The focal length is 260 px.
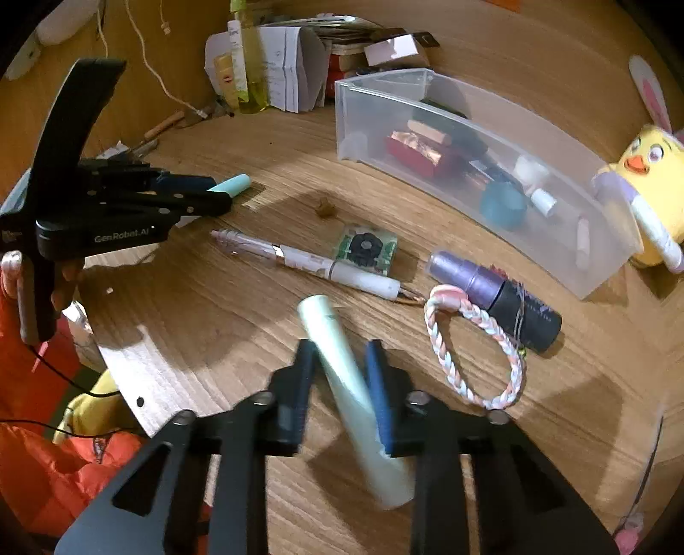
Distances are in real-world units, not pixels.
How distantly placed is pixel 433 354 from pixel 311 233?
109 mm

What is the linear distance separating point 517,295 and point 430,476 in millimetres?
110

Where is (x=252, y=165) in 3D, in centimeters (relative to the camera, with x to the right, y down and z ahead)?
(-8.4, -11.7, 23.2)

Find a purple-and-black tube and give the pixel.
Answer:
(496, 294)

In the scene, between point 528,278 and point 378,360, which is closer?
point 378,360

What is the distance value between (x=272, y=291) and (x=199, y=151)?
0.789 feet

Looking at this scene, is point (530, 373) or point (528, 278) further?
point (528, 278)

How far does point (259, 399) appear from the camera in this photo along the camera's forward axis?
0.246ft

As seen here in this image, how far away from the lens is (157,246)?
175mm

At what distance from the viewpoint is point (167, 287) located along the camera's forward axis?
153 millimetres

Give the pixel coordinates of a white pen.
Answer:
[316, 265]

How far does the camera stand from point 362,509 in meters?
0.085

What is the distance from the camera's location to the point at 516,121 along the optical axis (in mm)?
200

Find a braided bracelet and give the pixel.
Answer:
[479,354]

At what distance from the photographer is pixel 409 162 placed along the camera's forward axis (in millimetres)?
189

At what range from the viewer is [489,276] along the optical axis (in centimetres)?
12.7

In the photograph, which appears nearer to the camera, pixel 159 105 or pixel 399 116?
pixel 399 116

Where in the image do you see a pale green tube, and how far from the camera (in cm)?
(320, 316), 12.3 cm

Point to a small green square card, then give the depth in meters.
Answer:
[365, 250], 0.151 meters

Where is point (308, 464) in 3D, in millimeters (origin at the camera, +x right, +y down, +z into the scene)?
(-13, 82, 99)

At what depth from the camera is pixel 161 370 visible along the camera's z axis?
4.78 inches

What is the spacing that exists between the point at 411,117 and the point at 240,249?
0.150 metres
